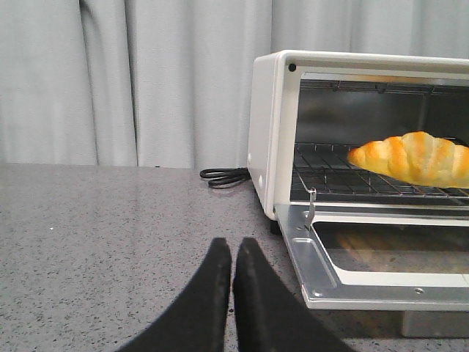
If I wanted my jaws lined up with the oven at (375, 241), how far would I slide sideways? I need it in inches. Just the number. Use signs: + is right.
6.5

What distance is the bread at (415, 158) from the robot's fingertips? I need it in inches. Just the number.
12.1

How far ahead, along the approach direction, is the oven at (375, 241) from the gripper fingers? I need it in inches. Just the number.
10.1

